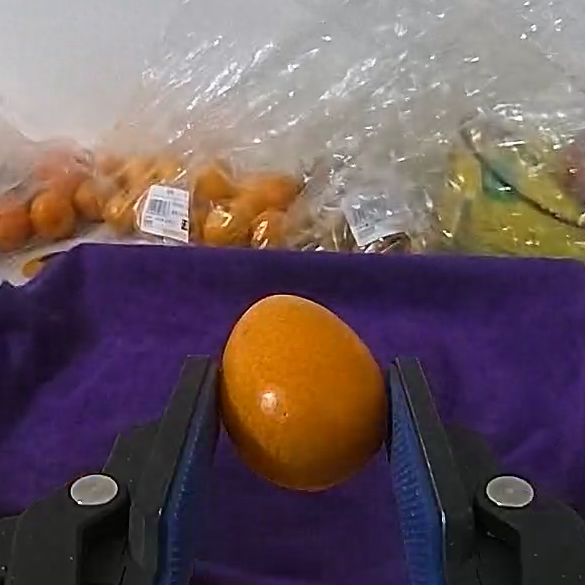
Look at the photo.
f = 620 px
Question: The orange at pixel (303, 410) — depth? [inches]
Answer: 4.1 inches, roughly.

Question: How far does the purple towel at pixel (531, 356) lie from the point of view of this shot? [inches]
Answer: That's 11.8 inches.

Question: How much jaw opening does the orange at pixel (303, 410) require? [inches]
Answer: Maybe 1.2 inches.

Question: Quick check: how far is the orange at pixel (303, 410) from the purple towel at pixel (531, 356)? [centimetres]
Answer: That's roughly 23.2 centimetres.

